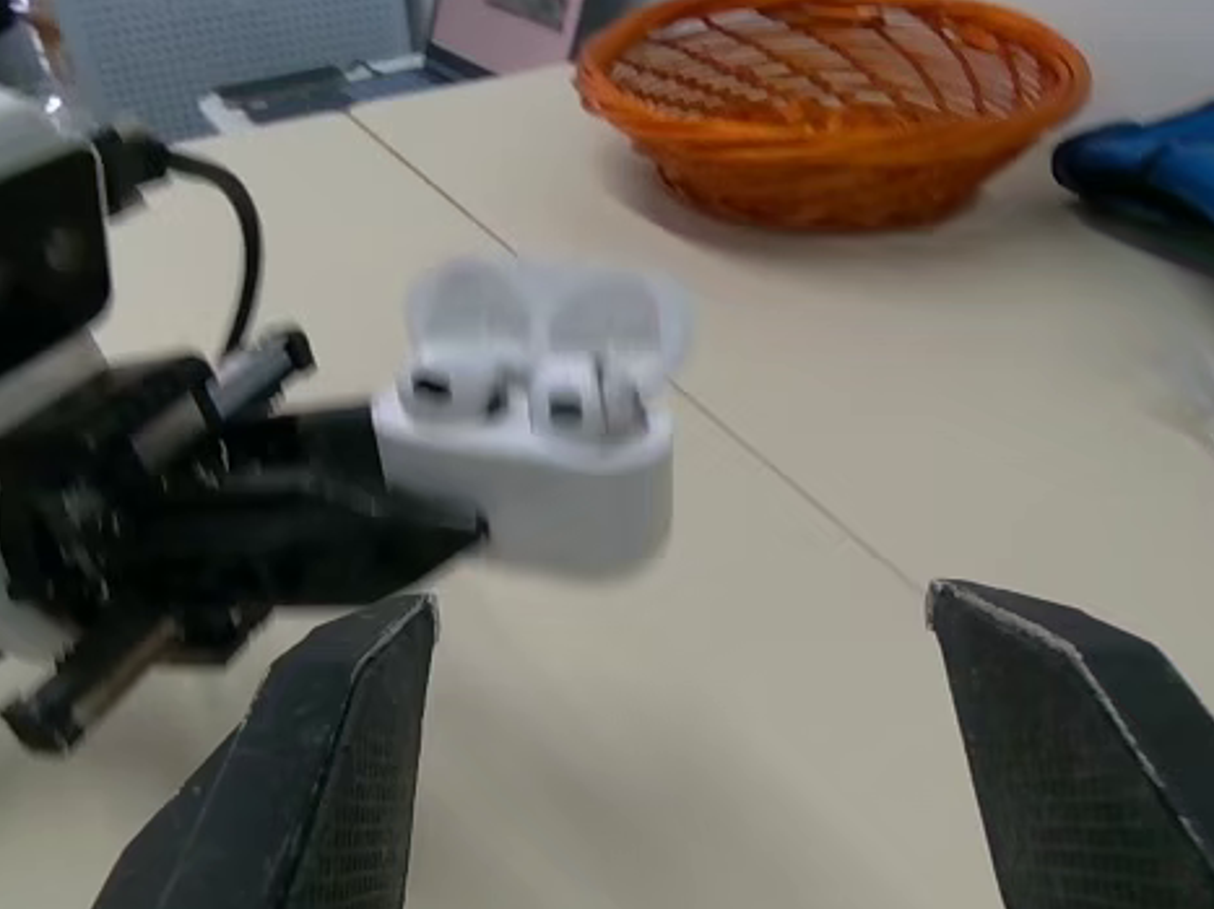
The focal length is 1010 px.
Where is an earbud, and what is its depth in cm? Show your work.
Position in the image: (586, 398)
Edges: (531, 398), (643, 398)
Apparent size = 643 − 531 = 112 px
Actual size ≈ 1.9 cm
Depth = focal length × actual size ÷ apparent size = 1010 × 1.9 ÷ 112 = 17.1 cm
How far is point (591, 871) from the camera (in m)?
0.27
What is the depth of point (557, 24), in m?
1.04
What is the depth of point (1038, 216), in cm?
58.3
